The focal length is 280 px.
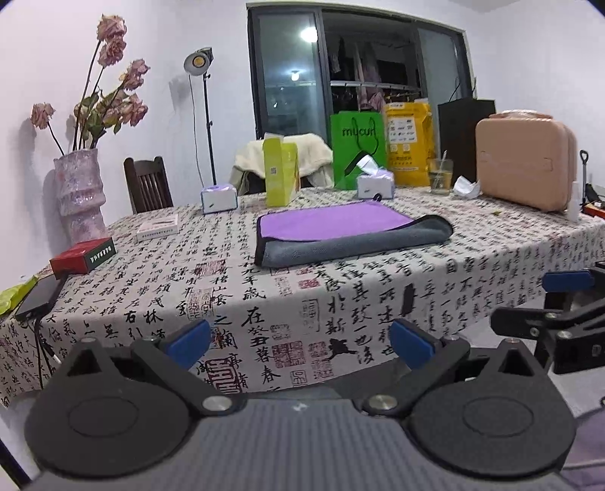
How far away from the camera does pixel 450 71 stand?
226.8cm

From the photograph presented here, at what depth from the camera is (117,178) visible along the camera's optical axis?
2.912ft

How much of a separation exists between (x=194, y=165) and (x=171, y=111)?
447mm

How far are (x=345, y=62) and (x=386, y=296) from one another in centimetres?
375.7

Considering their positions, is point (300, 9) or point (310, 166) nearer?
point (310, 166)

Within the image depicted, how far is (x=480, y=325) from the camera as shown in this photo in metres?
0.34

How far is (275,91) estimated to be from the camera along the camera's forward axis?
214.9cm

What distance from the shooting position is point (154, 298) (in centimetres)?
29.4

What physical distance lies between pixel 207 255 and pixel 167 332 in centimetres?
16.9

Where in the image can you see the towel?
[340,234]

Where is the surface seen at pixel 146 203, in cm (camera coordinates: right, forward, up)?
(-67.4, 109.8, 21.1)

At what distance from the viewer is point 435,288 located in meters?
0.32

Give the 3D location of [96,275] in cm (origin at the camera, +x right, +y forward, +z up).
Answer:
(-33.6, 37.7, -3.9)

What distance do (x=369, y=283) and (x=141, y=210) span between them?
107.2 cm

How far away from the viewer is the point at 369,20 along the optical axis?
6.811 ft

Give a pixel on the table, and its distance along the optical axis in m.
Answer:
(378, 302), 0.307 m

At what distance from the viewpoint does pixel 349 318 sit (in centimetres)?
30.6

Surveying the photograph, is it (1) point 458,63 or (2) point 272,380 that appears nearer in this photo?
(2) point 272,380

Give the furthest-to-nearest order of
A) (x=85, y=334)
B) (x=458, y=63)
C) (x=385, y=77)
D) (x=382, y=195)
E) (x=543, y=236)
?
1. (x=385, y=77)
2. (x=458, y=63)
3. (x=382, y=195)
4. (x=543, y=236)
5. (x=85, y=334)
